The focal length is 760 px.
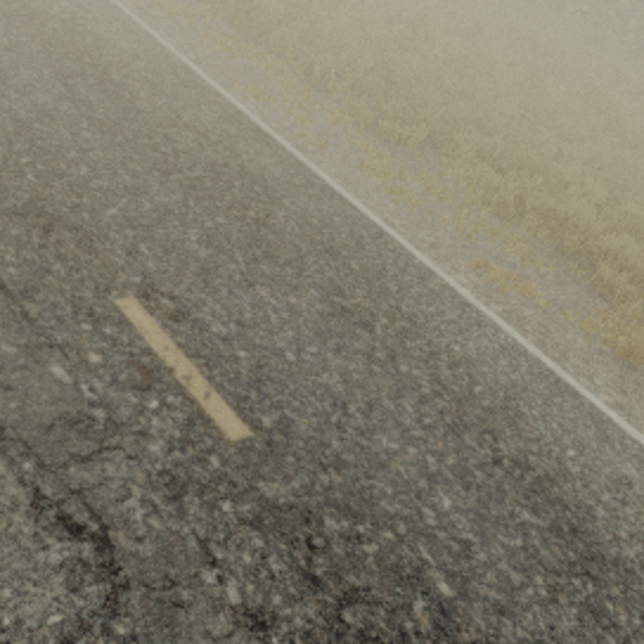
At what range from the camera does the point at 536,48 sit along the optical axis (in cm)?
1926

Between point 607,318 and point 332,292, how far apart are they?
12.6ft

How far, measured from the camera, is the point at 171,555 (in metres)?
3.96

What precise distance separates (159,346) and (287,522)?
1.62 meters

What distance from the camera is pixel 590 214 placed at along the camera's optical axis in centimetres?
971

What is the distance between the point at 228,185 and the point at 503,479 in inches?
159

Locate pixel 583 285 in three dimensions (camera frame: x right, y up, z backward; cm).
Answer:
(323, 43, -943)

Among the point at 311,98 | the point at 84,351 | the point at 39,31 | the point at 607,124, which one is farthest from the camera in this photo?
the point at 607,124

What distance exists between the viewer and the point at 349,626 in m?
3.97

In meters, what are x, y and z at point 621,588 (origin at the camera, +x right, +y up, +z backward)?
(1.99, -1.78, -4.96)

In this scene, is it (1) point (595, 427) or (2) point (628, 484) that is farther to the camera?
(1) point (595, 427)

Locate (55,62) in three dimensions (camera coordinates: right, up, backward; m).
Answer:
(-2.96, 2.85, -8.58)

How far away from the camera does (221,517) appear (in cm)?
427

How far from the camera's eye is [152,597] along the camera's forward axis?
372 cm

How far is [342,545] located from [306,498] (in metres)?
0.38

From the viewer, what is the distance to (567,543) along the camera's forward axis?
512 cm

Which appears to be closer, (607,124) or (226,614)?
(226,614)

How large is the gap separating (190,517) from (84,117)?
5.01 m

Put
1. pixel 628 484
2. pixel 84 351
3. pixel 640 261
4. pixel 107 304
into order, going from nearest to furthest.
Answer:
pixel 84 351 < pixel 107 304 < pixel 628 484 < pixel 640 261

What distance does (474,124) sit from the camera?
1277cm

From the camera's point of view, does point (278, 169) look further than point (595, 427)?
Yes

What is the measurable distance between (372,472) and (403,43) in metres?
12.1

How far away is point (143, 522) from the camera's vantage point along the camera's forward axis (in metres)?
4.06
